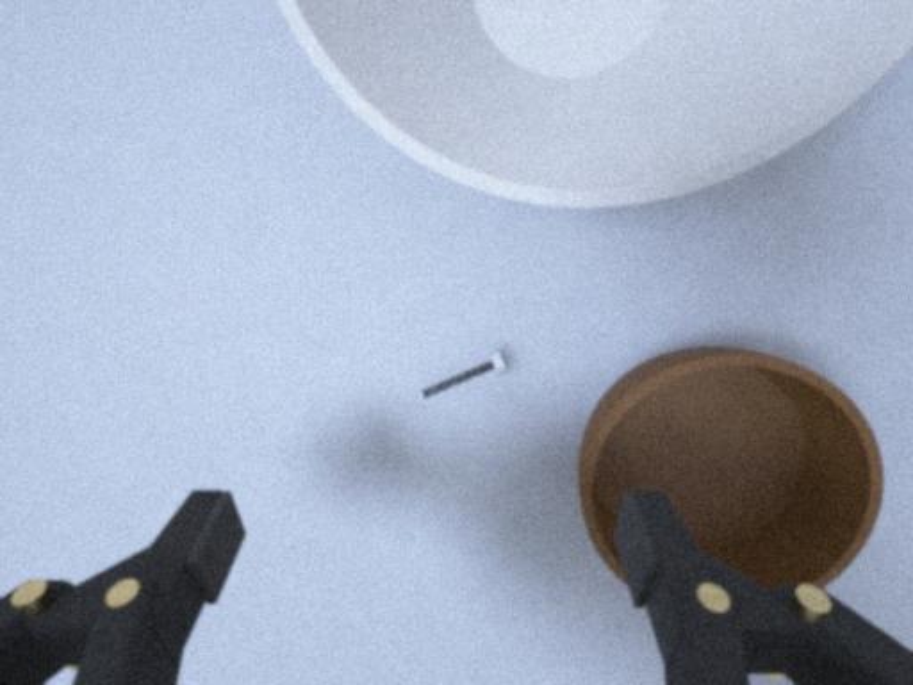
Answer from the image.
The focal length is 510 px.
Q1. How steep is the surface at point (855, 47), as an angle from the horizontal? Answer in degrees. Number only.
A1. 60

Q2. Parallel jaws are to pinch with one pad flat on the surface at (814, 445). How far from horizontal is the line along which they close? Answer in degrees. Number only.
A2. 16

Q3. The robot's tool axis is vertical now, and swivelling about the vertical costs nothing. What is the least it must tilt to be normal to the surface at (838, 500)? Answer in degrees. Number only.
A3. 84

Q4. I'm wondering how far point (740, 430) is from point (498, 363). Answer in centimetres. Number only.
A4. 7

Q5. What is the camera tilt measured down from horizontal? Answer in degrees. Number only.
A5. 77

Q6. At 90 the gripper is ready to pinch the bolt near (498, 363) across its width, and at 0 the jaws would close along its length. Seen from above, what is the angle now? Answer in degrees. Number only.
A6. 25

